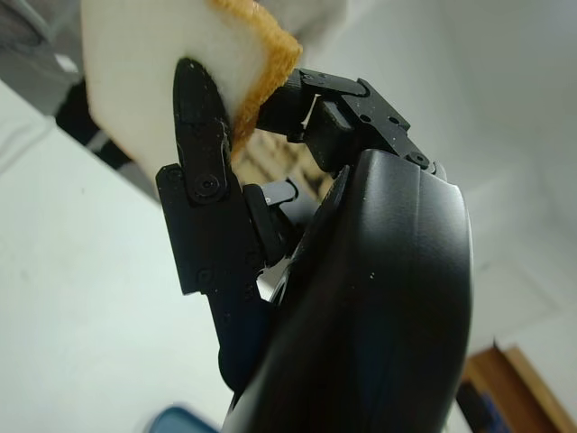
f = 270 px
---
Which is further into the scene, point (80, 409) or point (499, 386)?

Point (499, 386).

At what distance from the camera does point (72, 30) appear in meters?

1.97m.

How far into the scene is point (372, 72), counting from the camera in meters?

3.03m.

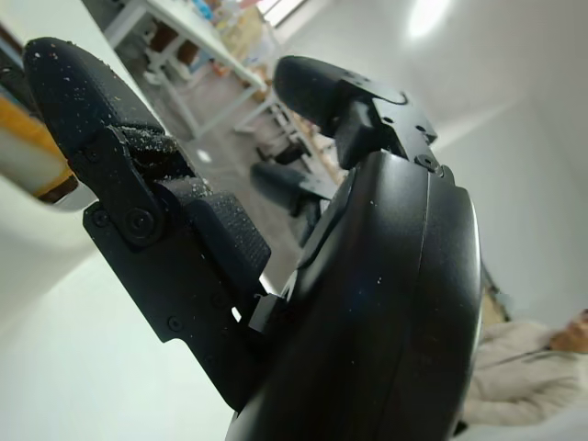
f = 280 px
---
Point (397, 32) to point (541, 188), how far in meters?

2.26m.

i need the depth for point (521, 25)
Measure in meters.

2.53m.

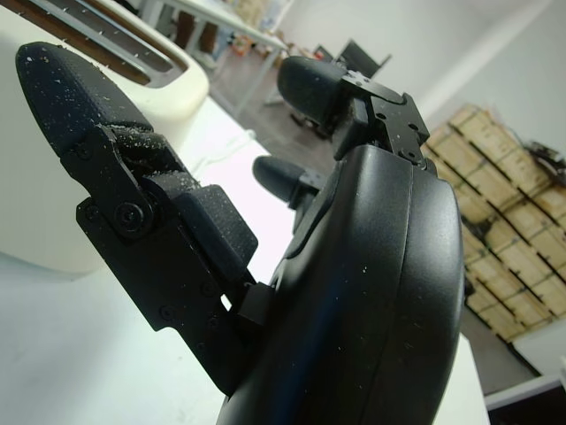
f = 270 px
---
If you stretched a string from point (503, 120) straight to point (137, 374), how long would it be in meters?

3.59m.

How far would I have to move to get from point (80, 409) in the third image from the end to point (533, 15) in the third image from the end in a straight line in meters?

3.32m.

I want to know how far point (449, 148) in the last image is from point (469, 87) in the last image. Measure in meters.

0.65m.

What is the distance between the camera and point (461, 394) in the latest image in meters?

0.42m.

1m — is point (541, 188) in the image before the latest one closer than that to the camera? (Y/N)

N.

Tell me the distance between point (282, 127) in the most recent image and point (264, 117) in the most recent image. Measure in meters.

0.22m.

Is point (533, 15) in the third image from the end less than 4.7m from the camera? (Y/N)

Y.

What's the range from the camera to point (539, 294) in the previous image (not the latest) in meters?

2.90m.

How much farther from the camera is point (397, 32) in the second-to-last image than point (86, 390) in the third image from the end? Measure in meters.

2.79m.

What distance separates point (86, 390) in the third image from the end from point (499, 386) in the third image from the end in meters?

4.67m.

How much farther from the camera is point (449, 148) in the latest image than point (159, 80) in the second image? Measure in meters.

0.41m.

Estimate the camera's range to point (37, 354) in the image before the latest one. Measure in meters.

0.22m.

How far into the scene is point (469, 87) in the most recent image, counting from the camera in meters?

2.68m.

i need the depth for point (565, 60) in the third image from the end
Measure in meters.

2.08m.

